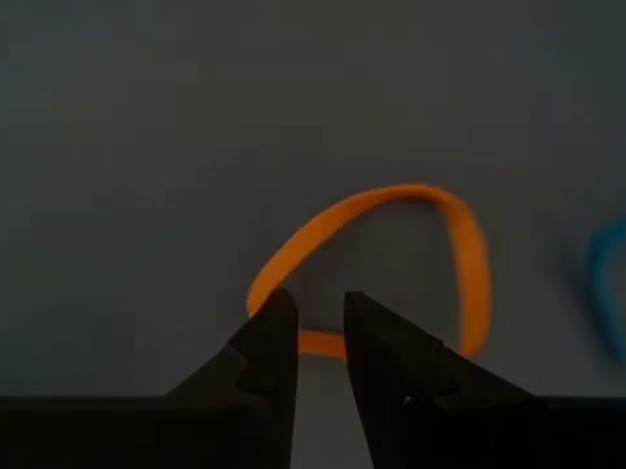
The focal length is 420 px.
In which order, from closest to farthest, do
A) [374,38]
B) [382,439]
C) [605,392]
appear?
[382,439] → [374,38] → [605,392]

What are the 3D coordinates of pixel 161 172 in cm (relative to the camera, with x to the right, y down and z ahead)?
(-4.2, -1.7, 11.4)

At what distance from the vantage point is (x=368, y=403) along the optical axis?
0.278 ft

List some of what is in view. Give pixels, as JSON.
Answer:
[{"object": "orange band", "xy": [386, 261]}]

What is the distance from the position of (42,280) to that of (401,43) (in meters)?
0.120

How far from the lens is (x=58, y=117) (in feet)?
0.360

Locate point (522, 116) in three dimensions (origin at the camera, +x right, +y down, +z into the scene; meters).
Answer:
(0.056, -0.032, 0.117)

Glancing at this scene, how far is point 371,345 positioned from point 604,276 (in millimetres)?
84

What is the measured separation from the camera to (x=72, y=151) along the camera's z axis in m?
0.111

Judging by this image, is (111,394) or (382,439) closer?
(382,439)

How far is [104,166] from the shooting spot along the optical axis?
0.369ft

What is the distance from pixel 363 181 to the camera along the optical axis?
118mm

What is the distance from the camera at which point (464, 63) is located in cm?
11.4

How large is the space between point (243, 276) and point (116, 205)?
0.134 ft

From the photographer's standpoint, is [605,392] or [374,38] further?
[605,392]

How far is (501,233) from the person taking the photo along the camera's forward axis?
123 mm

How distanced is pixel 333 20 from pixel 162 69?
47 millimetres

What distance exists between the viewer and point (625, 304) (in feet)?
0.417
